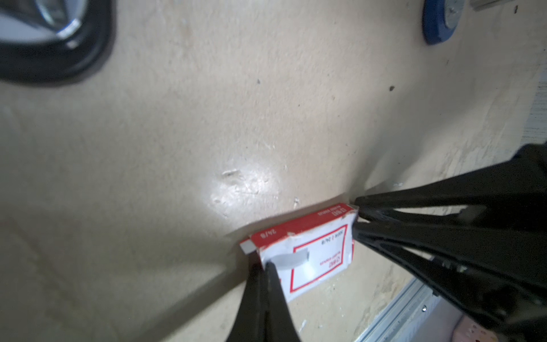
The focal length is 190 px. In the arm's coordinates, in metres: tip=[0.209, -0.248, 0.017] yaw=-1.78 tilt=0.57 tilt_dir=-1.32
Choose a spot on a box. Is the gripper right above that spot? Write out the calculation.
Box: at (308, 246)
Going straight down, the gripper lands at: (253, 266)
Gap right in the image ≈ 0.028 m
Gap up in the image ≈ 0.007 m
Image right, in the arm's axes = (cos(yaw), sin(yaw)) = (cos(-1.78), sin(-1.78)) = (-0.208, -0.978)
Image up, in the arm's axes = (-sin(yaw), cos(yaw)) = (0.978, -0.208)
Move = gap right × image right + gap up × image up = 0.028 × (-0.208, -0.978) + 0.007 × (0.978, -0.208) = (0.001, -0.029) m
Target = tip + move = (0.209, -0.248) + (0.001, -0.029) = (0.210, -0.277) m
Distance to move = √(0.001² + (-0.029)²) = 0.029 m
Lined up (within 0.02 m)? 0.029 ≥ 0.02, so no
